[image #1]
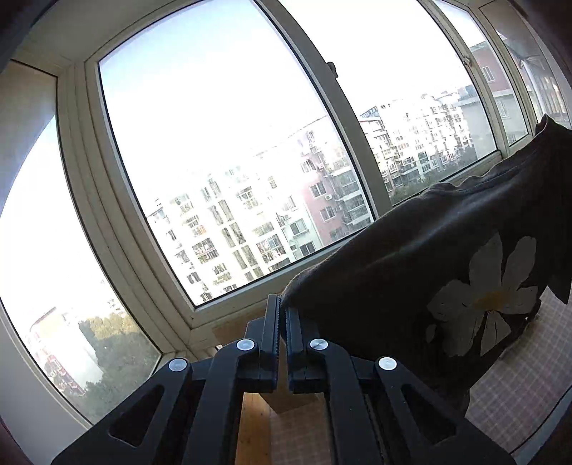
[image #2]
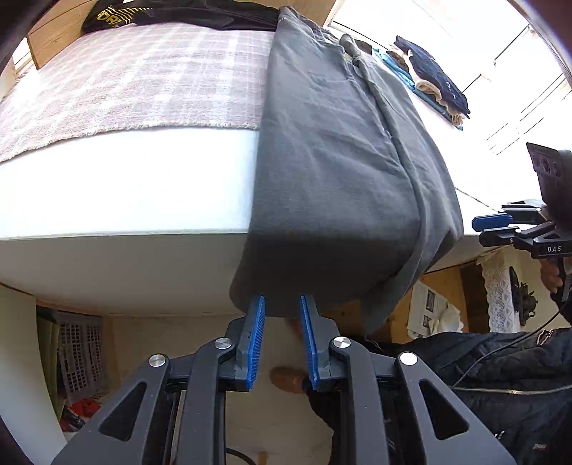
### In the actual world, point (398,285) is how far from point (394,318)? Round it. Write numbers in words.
Twenty-four inches

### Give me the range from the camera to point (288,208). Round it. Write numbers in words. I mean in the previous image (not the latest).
Twenty-three inches

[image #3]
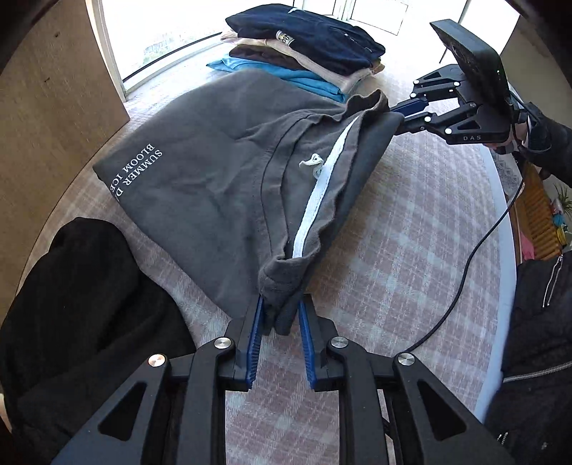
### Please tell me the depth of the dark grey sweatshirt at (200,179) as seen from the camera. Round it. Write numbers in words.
Six inches

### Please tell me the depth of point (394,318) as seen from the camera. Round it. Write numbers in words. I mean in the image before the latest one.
Twenty-six inches

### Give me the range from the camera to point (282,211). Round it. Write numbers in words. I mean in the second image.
Five inches

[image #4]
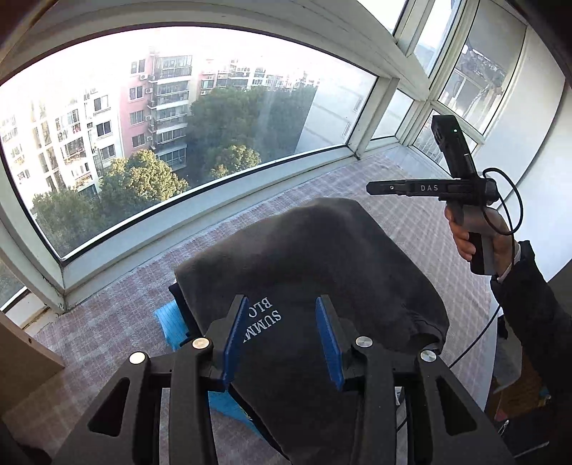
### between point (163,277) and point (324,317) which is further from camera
Point (163,277)

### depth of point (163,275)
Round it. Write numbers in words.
Twelve inches

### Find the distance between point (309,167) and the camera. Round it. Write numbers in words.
Twenty-four inches

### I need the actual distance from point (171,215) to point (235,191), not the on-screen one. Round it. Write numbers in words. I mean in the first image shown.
Seven inches

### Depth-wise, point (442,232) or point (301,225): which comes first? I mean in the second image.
Point (301,225)

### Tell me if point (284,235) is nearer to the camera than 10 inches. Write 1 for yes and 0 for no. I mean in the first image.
0

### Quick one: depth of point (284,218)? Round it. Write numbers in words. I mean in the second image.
Five inches

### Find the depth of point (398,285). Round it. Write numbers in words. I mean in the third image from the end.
Seven inches

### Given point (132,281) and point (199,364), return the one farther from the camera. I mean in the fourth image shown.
Point (132,281)

